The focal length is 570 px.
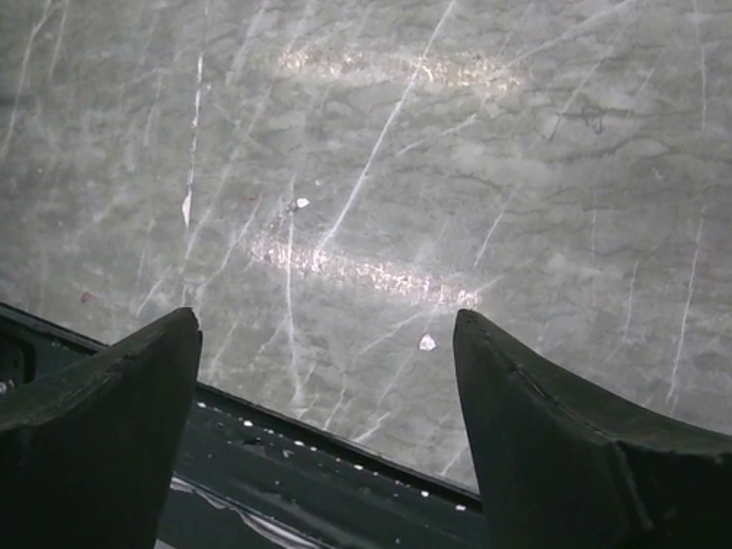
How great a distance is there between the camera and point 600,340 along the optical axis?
27.5cm

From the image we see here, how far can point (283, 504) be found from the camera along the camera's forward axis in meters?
0.368

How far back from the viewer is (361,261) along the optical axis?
1.053ft

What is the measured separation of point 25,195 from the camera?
434mm

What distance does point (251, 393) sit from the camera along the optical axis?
368mm

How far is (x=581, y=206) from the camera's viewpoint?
269 mm

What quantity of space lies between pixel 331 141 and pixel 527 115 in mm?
107

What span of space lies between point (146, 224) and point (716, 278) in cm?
33.2

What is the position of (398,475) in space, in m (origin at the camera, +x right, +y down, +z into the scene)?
(0.018, 0.114, 0.331)

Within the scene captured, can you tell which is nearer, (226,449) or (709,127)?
(709,127)

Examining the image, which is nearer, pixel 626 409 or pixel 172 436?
pixel 626 409

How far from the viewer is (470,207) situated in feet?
0.954

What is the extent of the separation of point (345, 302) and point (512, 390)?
0.235m

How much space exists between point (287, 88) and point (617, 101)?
0.572ft

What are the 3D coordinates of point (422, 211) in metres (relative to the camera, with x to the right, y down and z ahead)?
(0.030, -0.033, 0.301)

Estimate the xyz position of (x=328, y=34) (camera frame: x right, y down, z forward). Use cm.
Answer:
(-2.1, -13.2, 30.8)

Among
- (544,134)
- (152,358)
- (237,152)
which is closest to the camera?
(152,358)

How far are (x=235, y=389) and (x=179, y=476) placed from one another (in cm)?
8.8

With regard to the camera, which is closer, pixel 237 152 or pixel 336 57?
pixel 336 57

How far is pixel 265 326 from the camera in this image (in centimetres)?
35.6

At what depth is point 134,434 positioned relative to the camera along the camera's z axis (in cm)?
10.3

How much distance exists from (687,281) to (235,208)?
0.809ft

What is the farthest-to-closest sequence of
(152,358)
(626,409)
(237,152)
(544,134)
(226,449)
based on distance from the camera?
1. (226,449)
2. (237,152)
3. (544,134)
4. (152,358)
5. (626,409)
